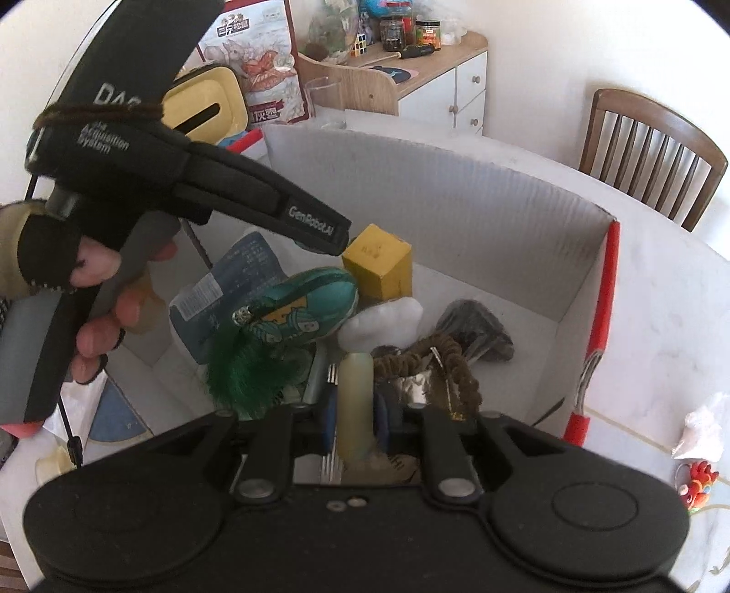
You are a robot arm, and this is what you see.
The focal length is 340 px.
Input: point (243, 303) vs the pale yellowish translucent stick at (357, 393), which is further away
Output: point (243, 303)
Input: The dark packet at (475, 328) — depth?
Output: roughly 0.195 meters
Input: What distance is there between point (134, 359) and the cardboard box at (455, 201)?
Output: roughly 0.293 meters
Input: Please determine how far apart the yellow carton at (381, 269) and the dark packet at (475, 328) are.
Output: roughly 0.066 meters
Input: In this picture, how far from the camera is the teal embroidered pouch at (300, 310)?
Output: roughly 0.184 meters
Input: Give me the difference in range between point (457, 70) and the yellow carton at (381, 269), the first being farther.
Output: roughly 0.412 meters
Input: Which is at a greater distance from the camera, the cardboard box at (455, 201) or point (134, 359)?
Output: point (134, 359)
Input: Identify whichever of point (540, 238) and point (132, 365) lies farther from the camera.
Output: point (132, 365)
